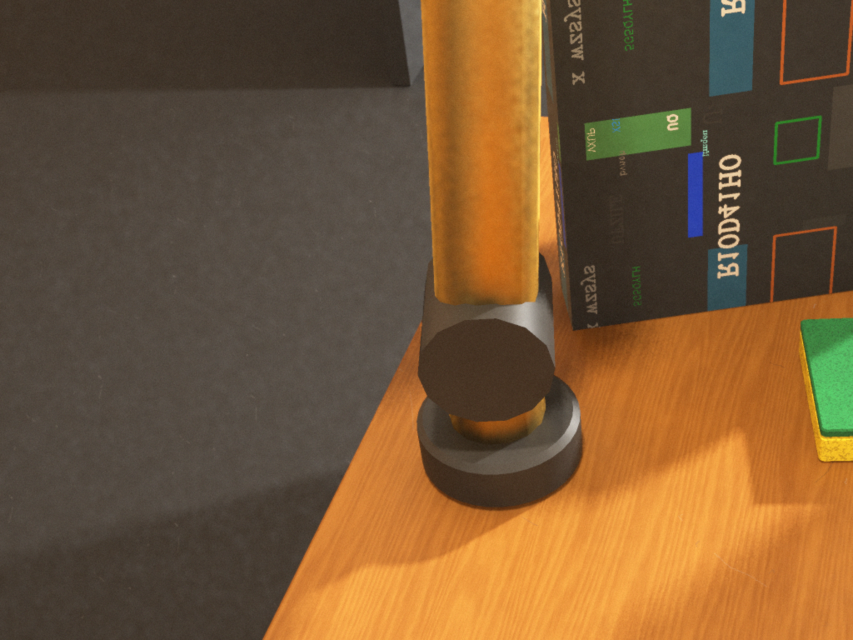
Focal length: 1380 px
### How far is the surface at <435, 421> from me, looking through this camera?
832 mm

### How much distance lies between the surface at <409, 404> and the surface at <435, 421>, point to point?
70 mm

### Could you estimate how far the surface at <595, 152> is from the camera?
853 mm

### How far does the camera sit from the surface at <409, 404>?
900 mm

### The surface at <825, 187> to the surface at <832, 404>, how far?
151 mm

